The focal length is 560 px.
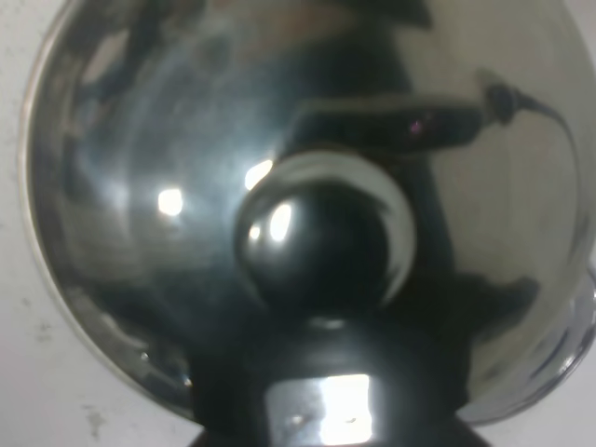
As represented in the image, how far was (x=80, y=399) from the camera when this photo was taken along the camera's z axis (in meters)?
0.195

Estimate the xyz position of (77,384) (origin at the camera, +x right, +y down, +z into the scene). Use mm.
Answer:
(-74, 53, 192)

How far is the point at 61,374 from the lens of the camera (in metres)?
0.188

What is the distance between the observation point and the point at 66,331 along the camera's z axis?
0.181 meters

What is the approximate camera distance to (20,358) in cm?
18.0

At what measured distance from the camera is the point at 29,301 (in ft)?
0.566

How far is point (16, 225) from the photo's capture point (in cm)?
16.1

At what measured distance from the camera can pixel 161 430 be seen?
21.4 cm

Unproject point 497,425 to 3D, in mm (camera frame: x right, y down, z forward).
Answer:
(103, 101, 290)

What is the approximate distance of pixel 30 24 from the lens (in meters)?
0.141

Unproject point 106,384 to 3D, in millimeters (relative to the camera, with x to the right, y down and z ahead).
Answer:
(-65, 54, 196)

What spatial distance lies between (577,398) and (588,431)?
37mm

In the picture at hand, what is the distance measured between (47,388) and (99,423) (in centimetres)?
2.5

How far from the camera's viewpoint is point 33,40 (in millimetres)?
143

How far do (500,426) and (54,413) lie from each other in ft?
0.708
